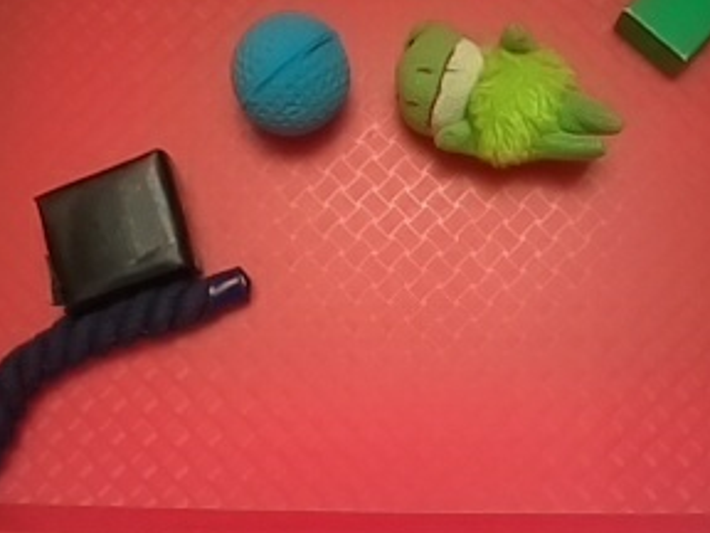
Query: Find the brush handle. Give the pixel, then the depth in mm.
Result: brush handle not found
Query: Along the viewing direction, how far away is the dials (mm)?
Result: not in this picture
Query: Determine whether the plush toy is positioned at a distance of less than 700mm from the camera. (Y/N)
Result: Y
